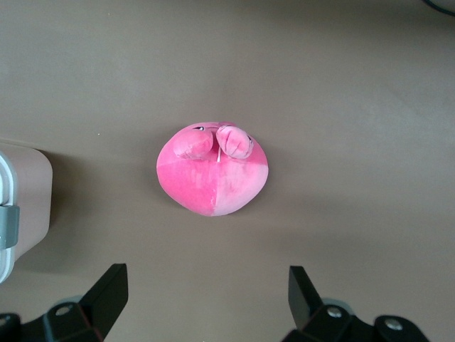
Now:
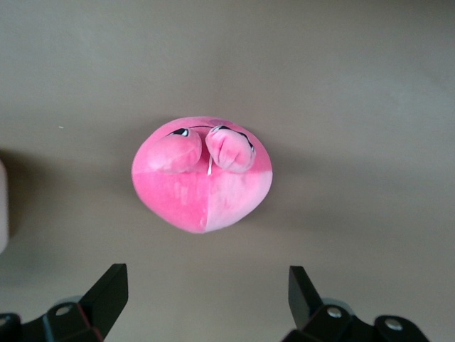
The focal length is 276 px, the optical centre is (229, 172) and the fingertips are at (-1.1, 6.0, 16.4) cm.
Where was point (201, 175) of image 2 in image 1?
[212, 162]
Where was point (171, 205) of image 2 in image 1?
[188, 188]
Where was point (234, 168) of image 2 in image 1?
[237, 154]
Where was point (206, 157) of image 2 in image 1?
[216, 149]
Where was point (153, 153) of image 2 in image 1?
[178, 141]
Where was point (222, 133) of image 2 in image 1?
[229, 128]
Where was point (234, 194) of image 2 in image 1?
[237, 179]
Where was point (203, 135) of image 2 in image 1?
[214, 132]
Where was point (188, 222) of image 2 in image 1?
[201, 203]
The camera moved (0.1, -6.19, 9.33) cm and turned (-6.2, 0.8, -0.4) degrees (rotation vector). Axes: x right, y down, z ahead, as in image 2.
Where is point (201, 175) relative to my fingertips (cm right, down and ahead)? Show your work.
Match in image 1: (212, 162)
Lens distortion: small
Corrected for the turn = (212, 162) rotated by (6.2, -0.8, 0.4) degrees = (208, 132)
Shift in y = 132 - 175 = -43 px
Pixels from centre = 132 - 172 = -40 px
Depth = (focal length * move down - pixels from centre * move ahead) / shift = (276 * (-6.19) - (-40) * 9.33) / (-43) = (-1708.44 - (-373.2)) / (-43) = -1335.24 / (-43) = 31.1 cm
Right of the camera = (x - centre x) * depth / focal length = (201 - 229) * 31.1 / 276 = -3.2 cm
Down from the camera = (y - centre y) * depth / focal length = (175 - 172) * 31.1 / 276 = 0.3 cm
Offset = (right, down, depth) - fingertips = (-3.2, 0.3, 31.1) - (-1.1, 6.0, 16.4) = (-2.1, -5.7, 14.7) cm
Between the fingers? no
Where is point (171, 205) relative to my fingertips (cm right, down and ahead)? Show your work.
Match in image 1: (188, 188)
Lens distortion: small
Corrected for the turn = (188, 188) rotated by (6.2, -0.8, 0.4) degrees = (184, 158)
Shift in y = 158 - 205 = -47 px
Pixels from centre = 158 - 172 = -14 px
Depth = (focal length * move down - pixels from centre * move ahead) / shift = (276 * (-6.19) - (-14) * 9.33) / (-47) = (-1708.44 - (-130.62)) / (-47) = -1577.82 / (-47) = 33.6 cm
Right of the camera = (x - centre x) * depth / focal length = (171 - 229) * 33.6 / 276 = -7.1 cm
Down from the camera = (y - centre y) * depth / focal length = (205 - 172) * 33.6 / 276 = 4.0 cm
Offset = (right, down, depth) - fingertips = (-7.1, 4.0, 33.6) - (-1.1, 6.0, 16.4) = (-6.0, -2.0, 17.2) cm
Between the fingers? no
